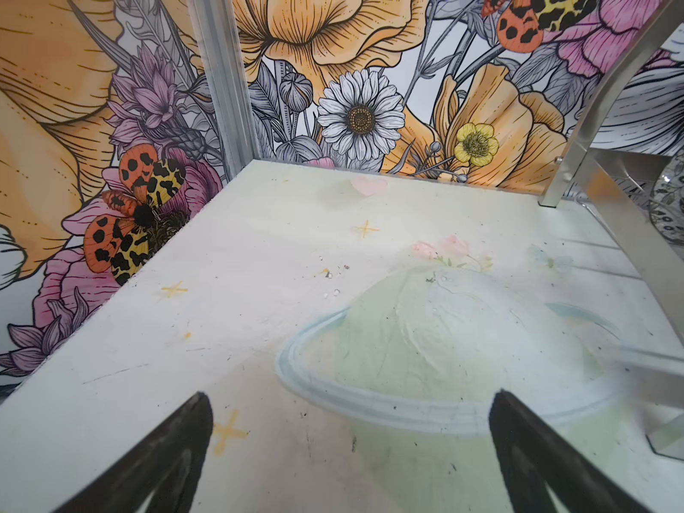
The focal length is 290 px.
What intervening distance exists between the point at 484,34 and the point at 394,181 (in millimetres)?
188

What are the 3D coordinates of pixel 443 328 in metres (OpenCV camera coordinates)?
(0.084, 0.055, 0.236)

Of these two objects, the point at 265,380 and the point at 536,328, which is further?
the point at 536,328

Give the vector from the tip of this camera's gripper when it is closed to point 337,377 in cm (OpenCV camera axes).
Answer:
(-0.6, 3.3, 11.3)

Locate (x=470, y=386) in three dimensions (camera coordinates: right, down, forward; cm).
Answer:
(9.1, 8.6, 20.2)

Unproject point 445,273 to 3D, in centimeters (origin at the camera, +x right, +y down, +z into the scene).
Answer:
(10.2, 1.5, 27.9)

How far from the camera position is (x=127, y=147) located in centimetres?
30.4

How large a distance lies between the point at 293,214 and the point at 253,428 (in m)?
0.220

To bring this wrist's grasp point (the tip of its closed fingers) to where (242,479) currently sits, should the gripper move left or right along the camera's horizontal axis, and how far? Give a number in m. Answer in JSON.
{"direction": "left", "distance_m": 0.059}

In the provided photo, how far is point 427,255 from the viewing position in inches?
11.68

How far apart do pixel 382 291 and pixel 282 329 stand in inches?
3.65

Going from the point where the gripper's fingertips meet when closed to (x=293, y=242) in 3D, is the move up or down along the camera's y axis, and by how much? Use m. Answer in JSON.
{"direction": "up", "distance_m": 0.063}

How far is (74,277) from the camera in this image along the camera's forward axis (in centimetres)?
27.7

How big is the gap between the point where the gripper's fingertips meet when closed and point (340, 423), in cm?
10.6

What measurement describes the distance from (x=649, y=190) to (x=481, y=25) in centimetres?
26.1

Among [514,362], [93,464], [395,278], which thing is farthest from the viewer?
[395,278]

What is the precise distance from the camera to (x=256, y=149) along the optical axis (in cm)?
48.6

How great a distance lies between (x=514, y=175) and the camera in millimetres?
410

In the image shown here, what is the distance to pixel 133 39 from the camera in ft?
0.951

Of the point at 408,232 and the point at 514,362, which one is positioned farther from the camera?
the point at 408,232

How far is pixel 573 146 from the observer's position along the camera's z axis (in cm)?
30.7

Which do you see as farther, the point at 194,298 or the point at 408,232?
the point at 408,232

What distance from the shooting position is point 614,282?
0.267m

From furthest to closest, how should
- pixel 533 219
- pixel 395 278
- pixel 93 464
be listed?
pixel 533 219 → pixel 395 278 → pixel 93 464

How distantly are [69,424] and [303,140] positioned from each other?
0.403 metres

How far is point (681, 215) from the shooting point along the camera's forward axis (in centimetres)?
27.8

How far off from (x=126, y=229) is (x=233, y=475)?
0.268 meters
